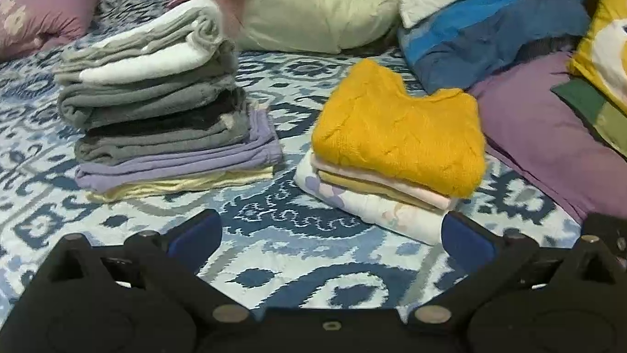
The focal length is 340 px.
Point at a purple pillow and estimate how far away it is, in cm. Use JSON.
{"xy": [533, 131], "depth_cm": 51.3}
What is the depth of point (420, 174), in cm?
34.3
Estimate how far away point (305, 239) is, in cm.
38.6
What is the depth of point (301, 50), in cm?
85.1
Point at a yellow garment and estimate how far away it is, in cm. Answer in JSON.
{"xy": [428, 139], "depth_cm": 35.5}
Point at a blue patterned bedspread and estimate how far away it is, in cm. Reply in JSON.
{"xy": [288, 252], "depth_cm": 36.9}
